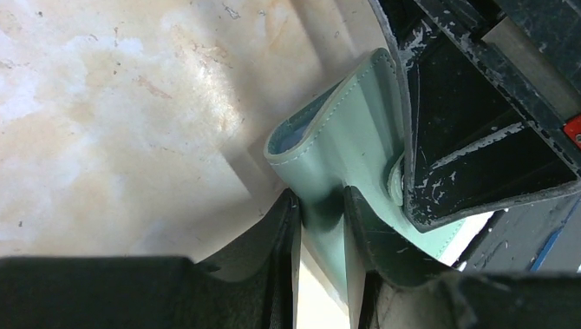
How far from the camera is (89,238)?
120mm

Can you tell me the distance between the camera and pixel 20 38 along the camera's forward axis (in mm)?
106

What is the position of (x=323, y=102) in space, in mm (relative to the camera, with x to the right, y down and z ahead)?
(13, -24, 145)

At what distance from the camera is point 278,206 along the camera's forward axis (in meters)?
0.120

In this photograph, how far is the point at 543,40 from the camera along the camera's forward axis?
3.18 inches

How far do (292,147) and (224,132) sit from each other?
0.084 feet

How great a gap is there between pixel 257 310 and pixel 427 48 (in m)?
0.096

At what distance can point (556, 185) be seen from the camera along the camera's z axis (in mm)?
110

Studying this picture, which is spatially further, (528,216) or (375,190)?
(528,216)

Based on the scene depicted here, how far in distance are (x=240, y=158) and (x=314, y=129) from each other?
30 mm

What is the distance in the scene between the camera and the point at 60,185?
0.115 m

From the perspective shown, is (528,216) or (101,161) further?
(528,216)

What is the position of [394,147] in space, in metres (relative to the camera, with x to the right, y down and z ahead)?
(0.046, -0.008, 0.159)

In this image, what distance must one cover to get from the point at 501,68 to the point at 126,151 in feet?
0.371

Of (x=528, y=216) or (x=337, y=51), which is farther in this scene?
(x=528, y=216)

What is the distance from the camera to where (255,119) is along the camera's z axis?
143 millimetres

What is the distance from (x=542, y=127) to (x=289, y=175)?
0.079m

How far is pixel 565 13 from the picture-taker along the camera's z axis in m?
0.075

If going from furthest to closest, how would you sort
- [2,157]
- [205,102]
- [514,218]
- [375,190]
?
1. [514,218]
2. [375,190]
3. [205,102]
4. [2,157]

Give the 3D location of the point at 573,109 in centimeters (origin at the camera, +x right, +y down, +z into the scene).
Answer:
(7.1, -1.4, 8.7)

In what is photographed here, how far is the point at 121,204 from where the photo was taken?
0.124 m

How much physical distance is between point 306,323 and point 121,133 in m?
0.109

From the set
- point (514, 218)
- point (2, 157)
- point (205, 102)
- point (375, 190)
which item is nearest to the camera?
point (2, 157)
